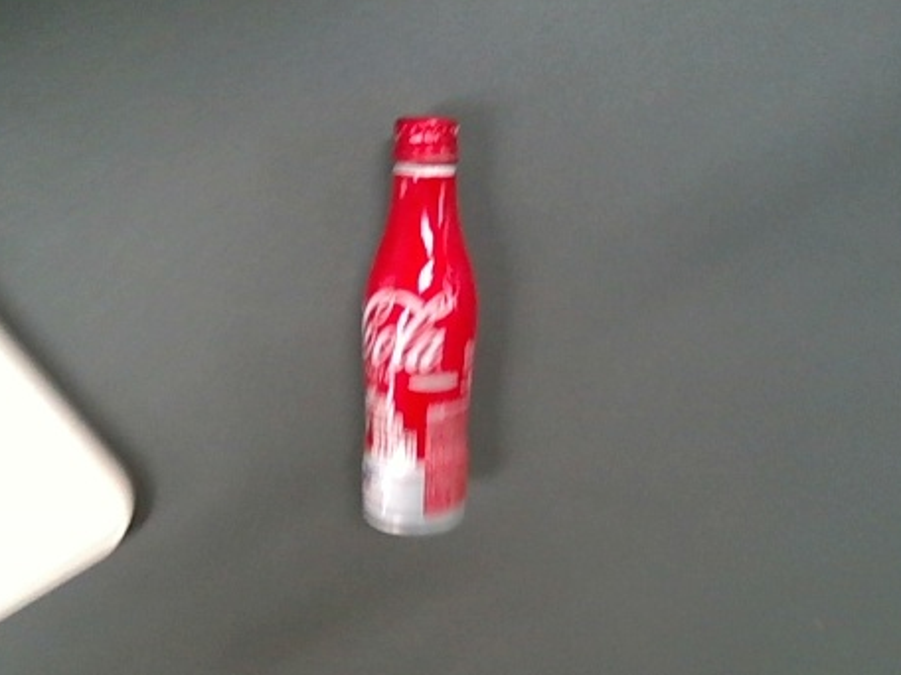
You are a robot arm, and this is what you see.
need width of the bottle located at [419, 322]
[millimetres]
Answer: roughly 52 millimetres
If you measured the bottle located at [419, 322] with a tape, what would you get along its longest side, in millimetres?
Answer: roughly 189 millimetres
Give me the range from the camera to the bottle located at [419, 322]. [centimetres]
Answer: roughly 33.7 centimetres
